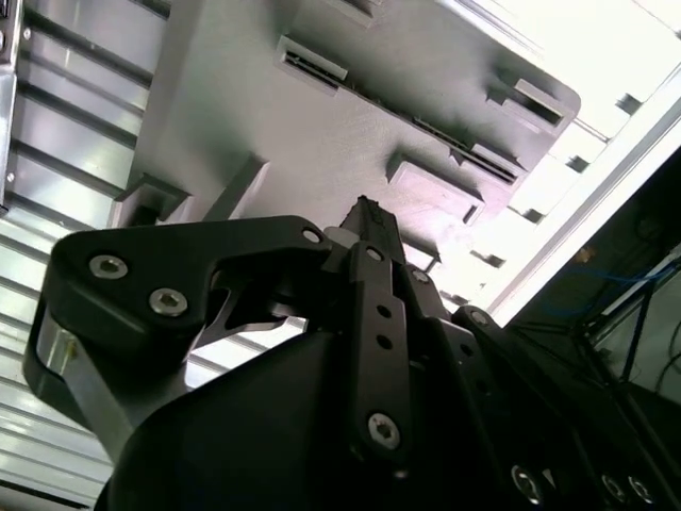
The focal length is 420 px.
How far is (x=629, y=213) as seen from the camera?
1.113 metres

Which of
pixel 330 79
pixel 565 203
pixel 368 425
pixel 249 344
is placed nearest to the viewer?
pixel 368 425

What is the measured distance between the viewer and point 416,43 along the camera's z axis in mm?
216

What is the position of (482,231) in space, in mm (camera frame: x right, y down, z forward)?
(93, -13, 272)

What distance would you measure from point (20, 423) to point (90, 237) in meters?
0.453

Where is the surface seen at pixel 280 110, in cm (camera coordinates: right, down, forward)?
(-3.3, -8.0, 23.7)

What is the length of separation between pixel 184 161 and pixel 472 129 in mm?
171

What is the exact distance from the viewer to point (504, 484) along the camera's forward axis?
6.5cm

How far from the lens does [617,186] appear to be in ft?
0.845

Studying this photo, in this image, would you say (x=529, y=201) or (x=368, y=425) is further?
(x=529, y=201)

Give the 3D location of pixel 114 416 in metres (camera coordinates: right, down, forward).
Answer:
(-0.037, 0.027, 0.068)

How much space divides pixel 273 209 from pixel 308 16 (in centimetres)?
11.1

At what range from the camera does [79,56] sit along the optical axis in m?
0.234

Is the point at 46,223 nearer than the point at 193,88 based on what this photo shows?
No

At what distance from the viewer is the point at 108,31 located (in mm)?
226

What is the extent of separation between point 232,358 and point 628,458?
30.3 cm

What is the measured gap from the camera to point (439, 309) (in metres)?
0.119

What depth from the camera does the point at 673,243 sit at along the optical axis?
44.20 inches

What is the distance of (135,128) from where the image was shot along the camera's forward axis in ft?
0.830

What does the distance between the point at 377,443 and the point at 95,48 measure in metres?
0.261

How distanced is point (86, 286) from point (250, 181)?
16.4 cm

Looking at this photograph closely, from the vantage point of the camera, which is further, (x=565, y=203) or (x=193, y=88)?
(x=565, y=203)

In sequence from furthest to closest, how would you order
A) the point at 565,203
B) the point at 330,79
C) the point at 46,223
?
the point at 46,223
the point at 565,203
the point at 330,79
